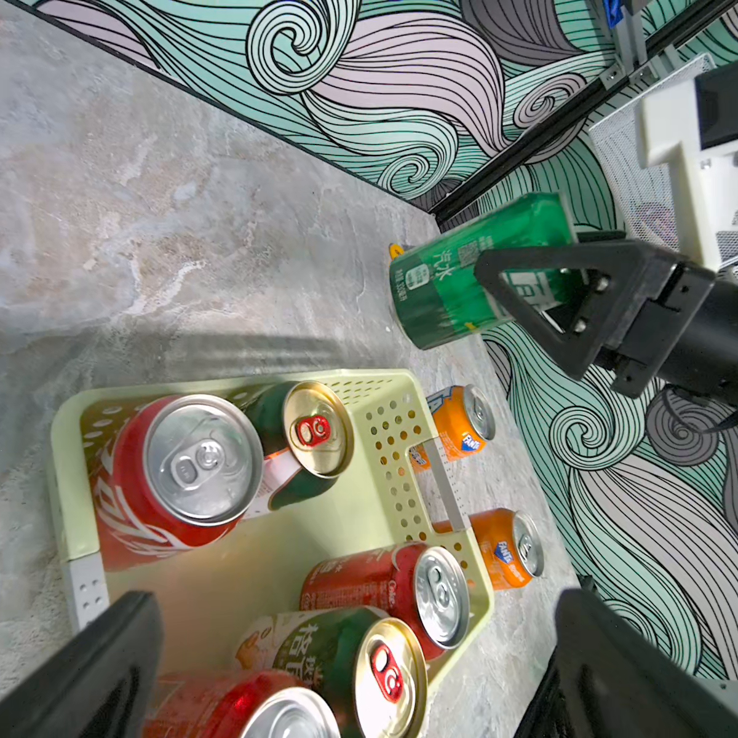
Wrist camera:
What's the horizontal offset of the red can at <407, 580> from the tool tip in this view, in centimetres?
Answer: right: 3
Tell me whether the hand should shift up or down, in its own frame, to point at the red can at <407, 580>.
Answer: down
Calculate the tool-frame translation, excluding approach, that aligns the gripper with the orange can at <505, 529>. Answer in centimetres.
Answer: right: 13; down: 19
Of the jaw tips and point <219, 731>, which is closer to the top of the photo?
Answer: the jaw tips
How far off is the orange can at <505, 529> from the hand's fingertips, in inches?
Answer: 12
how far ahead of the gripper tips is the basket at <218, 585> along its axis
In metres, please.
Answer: 0.12
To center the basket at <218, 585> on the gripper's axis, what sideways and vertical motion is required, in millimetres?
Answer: left: 91; down: 151
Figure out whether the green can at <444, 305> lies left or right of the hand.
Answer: right
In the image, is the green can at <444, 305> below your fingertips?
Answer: no
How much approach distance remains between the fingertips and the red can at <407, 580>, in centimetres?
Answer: 11
